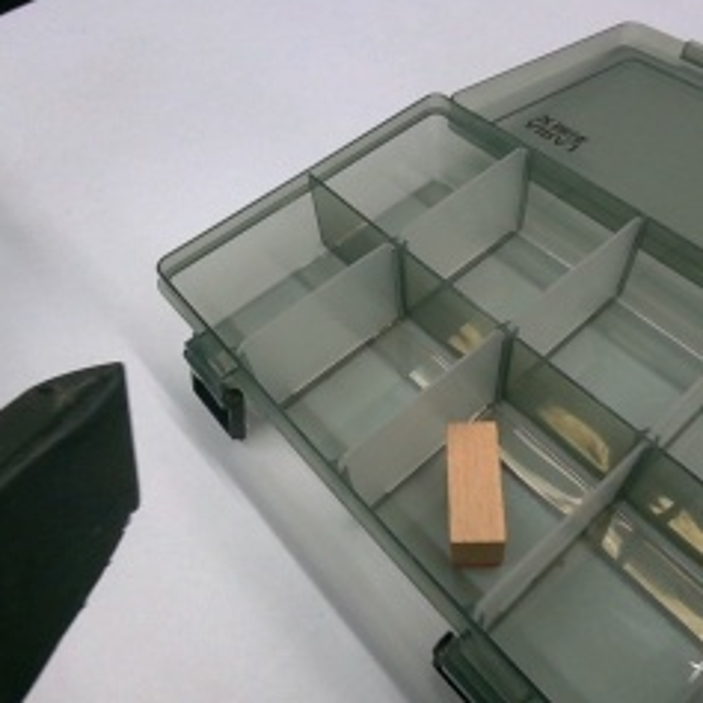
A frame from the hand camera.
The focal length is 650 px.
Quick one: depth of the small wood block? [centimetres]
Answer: 17.5 centimeters
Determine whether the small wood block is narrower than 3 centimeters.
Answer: yes
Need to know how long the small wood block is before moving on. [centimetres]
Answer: 3.9 centimeters
